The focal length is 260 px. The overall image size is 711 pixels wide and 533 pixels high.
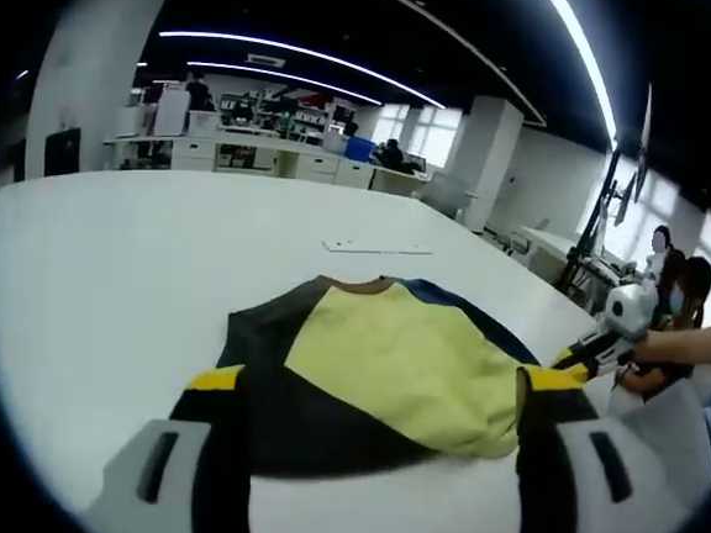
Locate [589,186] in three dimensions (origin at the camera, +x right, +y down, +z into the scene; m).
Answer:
(4.029, -1.390, 2.993)

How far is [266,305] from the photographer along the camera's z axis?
1.046ft

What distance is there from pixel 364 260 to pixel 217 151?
6.837 ft

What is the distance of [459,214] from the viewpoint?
2825 mm

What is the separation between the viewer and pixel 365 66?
3.993 meters

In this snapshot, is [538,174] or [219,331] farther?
[538,174]

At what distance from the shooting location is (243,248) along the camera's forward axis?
0.439 m

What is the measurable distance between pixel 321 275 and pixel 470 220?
435.9 centimetres

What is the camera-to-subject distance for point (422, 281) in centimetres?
46.3

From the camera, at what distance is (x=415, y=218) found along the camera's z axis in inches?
37.08

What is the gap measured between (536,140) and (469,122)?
59.56 inches

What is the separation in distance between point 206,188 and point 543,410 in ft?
2.798

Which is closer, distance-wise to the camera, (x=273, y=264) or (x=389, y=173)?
(x=273, y=264)

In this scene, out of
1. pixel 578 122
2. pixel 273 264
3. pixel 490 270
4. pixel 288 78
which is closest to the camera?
pixel 273 264

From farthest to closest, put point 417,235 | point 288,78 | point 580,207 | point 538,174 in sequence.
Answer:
1. point 288,78
2. point 538,174
3. point 580,207
4. point 417,235

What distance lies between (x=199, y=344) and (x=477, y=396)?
29.9 cm

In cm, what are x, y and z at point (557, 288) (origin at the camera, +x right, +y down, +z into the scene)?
(86.5, 10.0, 87.5)

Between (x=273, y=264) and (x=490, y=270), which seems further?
(x=490, y=270)

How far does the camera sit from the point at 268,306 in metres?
0.316

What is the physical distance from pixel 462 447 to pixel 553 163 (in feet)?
17.565

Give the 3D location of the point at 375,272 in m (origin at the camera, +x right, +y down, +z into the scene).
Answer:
(0.039, 0.010, 0.494)

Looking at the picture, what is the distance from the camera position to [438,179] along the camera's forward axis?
113.42 inches

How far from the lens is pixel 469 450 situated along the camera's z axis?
18.7 cm
